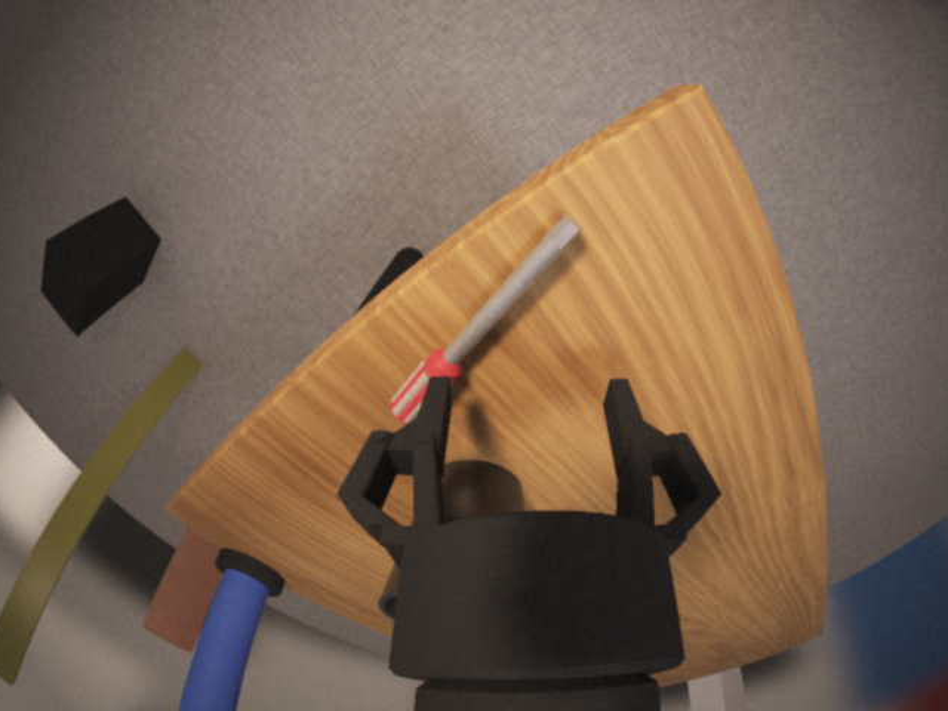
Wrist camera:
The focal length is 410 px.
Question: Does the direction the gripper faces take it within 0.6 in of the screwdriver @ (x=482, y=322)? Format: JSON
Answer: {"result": false}

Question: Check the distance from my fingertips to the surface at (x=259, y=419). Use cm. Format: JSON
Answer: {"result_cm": 17.2}

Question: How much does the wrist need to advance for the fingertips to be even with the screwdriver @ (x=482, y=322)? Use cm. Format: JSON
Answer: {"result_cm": 1.7}

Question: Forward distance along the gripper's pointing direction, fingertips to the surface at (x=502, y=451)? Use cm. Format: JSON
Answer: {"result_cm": 1.9}

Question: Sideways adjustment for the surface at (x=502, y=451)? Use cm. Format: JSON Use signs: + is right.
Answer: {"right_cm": -1.0}

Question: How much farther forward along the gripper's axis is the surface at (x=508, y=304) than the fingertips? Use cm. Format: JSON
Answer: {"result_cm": 1.8}

